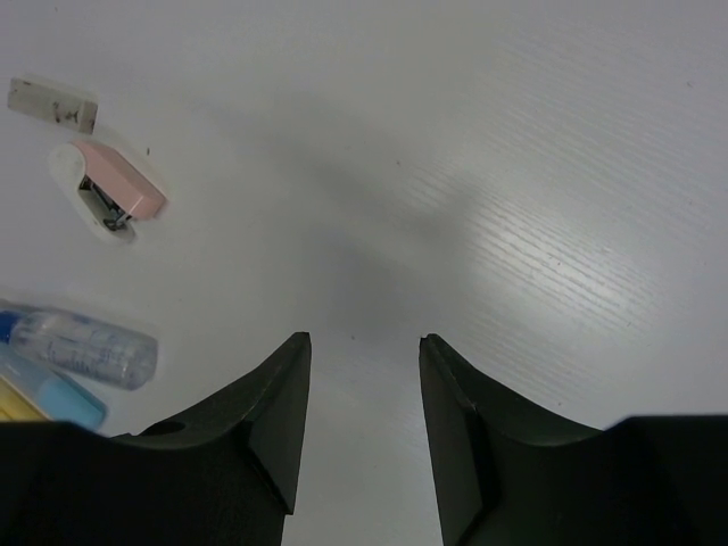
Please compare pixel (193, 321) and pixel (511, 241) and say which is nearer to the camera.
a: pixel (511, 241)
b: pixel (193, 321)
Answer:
a
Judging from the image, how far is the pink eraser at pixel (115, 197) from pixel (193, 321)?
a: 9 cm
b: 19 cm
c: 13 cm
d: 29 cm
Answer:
a
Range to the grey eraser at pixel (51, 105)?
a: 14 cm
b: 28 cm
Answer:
b
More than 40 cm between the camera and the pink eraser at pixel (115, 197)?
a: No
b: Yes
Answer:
a
